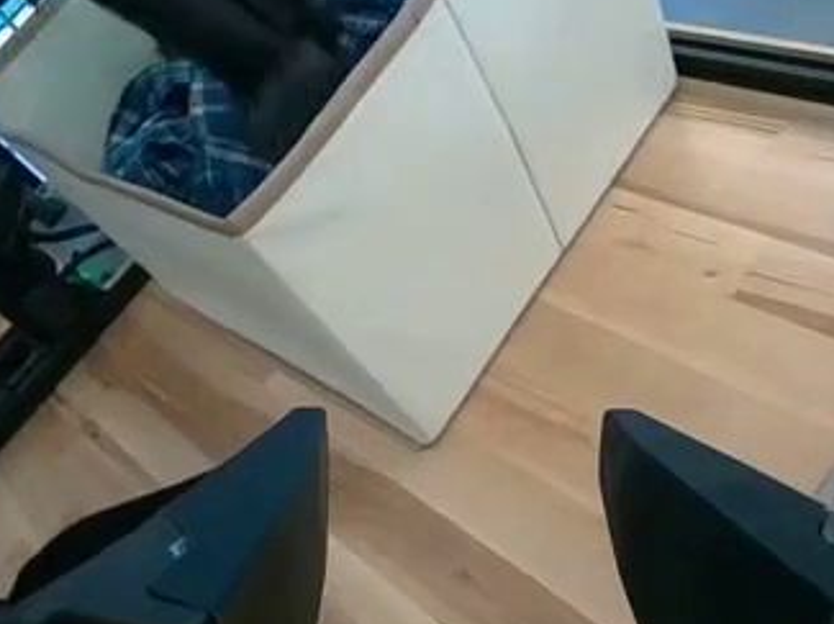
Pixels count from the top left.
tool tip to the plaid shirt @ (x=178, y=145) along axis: 39 centimetres
